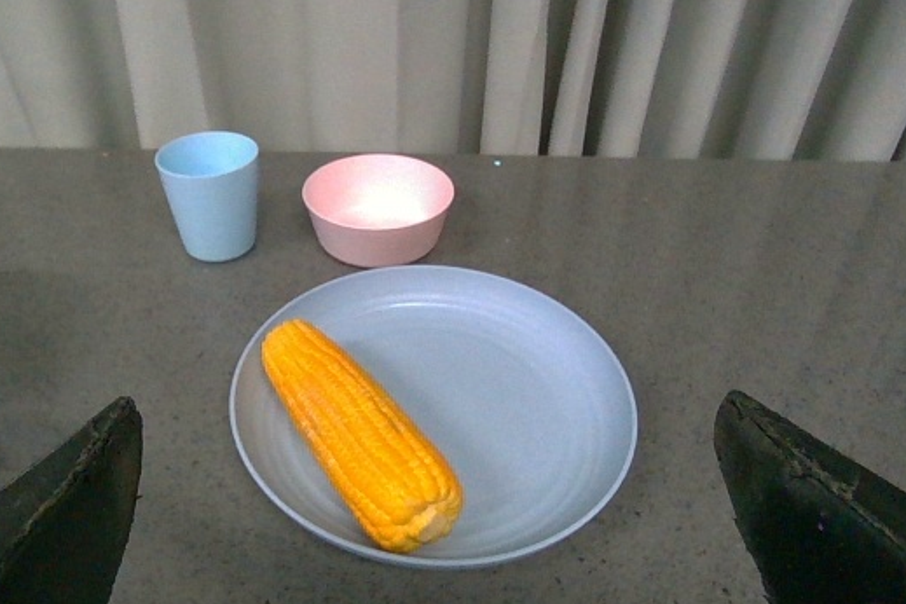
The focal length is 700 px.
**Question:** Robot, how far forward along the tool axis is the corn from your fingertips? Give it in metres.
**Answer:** around 0.177 meters

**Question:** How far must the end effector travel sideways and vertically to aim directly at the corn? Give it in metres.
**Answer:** left 0.013 meters, down 0.175 meters

